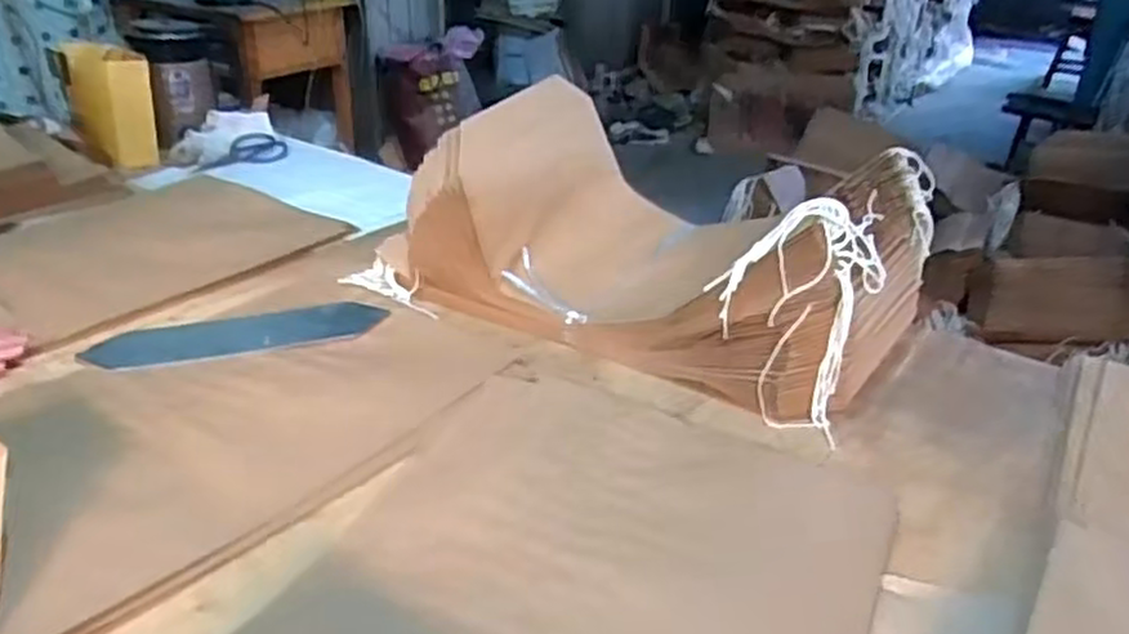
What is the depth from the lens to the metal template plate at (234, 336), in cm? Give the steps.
Opposite edges: (77, 357), (390, 314)
Physical span parallel to the image plane ~ 37.6 cm
Span in pixels = sqrt((390 - 77)**2 + (357 - 314)**2) = 316 px
Focal length ~ 870 px
Depth = focal length * physical span / span in pixels = 870 * 37.6 / 316 = 103.5 cm
